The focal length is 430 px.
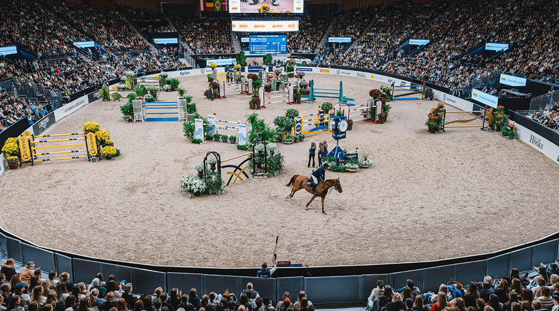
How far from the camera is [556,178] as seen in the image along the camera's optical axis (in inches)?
682

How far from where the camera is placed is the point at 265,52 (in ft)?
190

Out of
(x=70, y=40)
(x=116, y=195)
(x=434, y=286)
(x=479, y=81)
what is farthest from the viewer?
(x=70, y=40)

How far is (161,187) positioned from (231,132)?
8548mm

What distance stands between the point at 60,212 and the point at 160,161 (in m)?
5.84

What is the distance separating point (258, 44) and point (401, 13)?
19.0 m

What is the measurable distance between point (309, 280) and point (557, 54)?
29.6m

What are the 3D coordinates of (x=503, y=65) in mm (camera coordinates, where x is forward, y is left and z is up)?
(33375, -17342, 6994)

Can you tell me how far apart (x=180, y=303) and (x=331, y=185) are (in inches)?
283

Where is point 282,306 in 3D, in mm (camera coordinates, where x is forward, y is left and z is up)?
(7914, -57, -2772)

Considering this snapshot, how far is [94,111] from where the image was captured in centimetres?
3050

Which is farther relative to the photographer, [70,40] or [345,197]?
[70,40]

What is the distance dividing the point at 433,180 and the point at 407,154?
3604 mm

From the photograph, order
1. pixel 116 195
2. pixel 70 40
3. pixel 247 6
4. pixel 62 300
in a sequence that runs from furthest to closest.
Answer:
1. pixel 247 6
2. pixel 70 40
3. pixel 116 195
4. pixel 62 300

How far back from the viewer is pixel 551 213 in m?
14.1

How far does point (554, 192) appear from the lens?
15.8 metres

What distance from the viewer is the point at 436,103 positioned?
109ft

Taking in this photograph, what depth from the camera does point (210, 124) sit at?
2262cm

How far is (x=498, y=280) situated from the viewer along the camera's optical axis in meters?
9.38

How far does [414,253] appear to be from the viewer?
11.6 m

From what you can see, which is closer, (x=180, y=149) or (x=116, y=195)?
(x=116, y=195)

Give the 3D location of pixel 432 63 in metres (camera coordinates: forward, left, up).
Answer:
(41.91, -14.86, 8.90)
